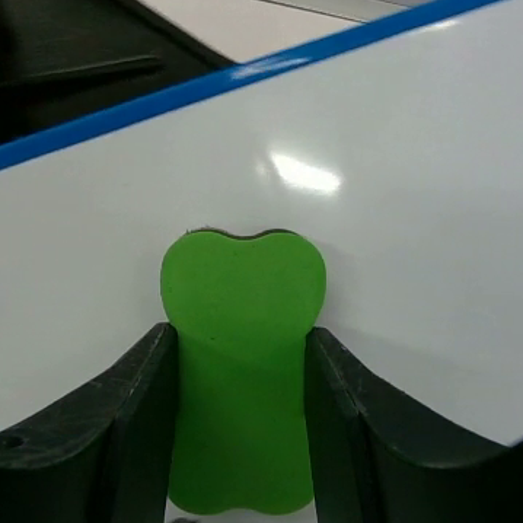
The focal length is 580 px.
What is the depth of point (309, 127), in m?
0.15
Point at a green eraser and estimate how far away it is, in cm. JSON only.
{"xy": [242, 284], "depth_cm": 13.7}
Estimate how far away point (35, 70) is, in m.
0.15
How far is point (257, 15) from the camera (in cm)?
34.7
